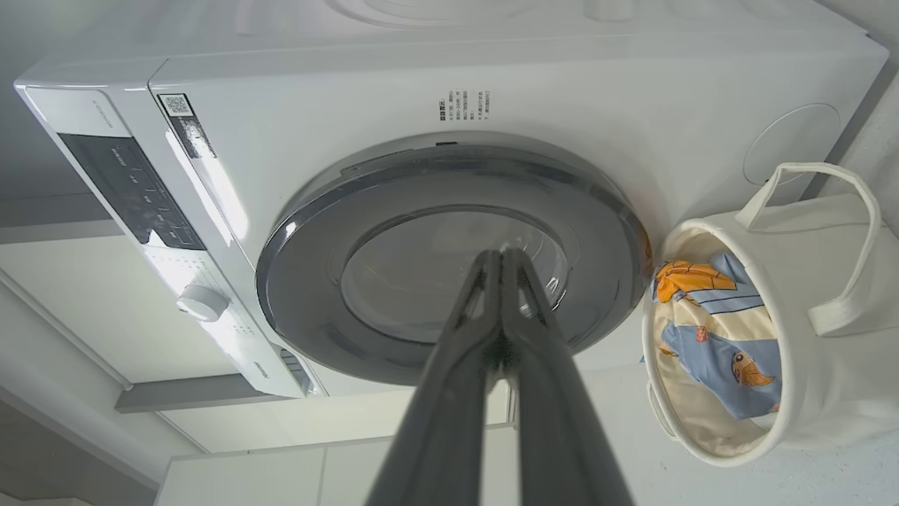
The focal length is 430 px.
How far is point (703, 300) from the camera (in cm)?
48.0
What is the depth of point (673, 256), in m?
0.56
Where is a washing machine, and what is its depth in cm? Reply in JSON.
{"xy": [346, 113], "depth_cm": 40.0}
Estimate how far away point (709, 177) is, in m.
0.51
